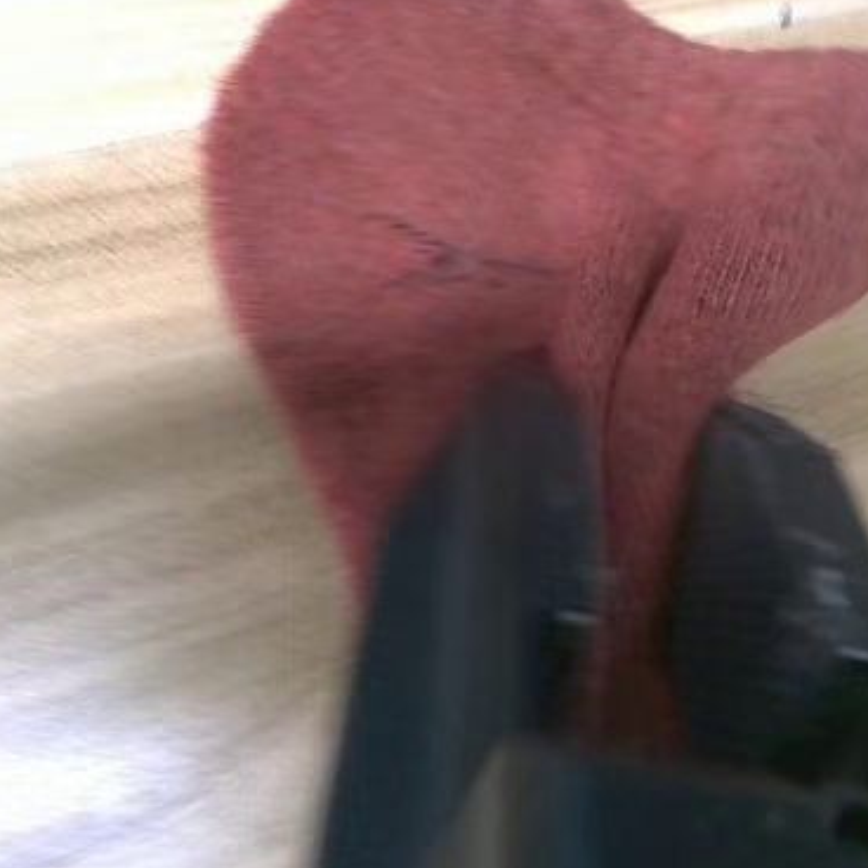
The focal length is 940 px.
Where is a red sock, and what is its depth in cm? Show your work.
Location: (475, 166)
Edge pixels: (211, 123), (729, 386)
Span in the image = sqrt((729 - 211)^2 + (386 - 123)^2) = 581 px
True span: about 6.2 cm
Depth = focal length * true span / span in the image = 940 * 6.2 / 581 = 10.0 cm
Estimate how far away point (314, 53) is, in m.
0.099
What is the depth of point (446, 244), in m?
0.098
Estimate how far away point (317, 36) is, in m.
0.099
